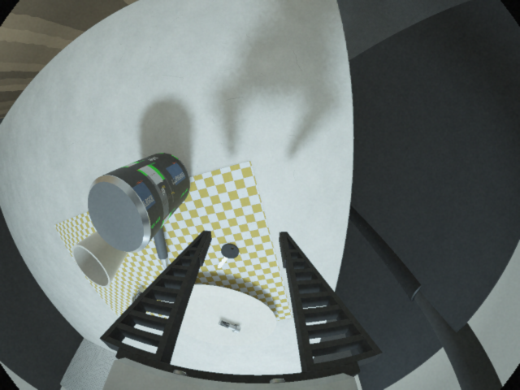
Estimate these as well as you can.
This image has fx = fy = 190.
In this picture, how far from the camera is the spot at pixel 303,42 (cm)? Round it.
roughly 17 cm

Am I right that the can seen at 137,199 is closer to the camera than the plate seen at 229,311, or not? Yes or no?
yes

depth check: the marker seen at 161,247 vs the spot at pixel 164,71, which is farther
the marker seen at 161,247

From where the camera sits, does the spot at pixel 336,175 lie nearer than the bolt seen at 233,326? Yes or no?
yes

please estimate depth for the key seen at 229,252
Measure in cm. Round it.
roughly 27 cm

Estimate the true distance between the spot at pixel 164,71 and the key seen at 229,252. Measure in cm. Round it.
roughly 26 cm

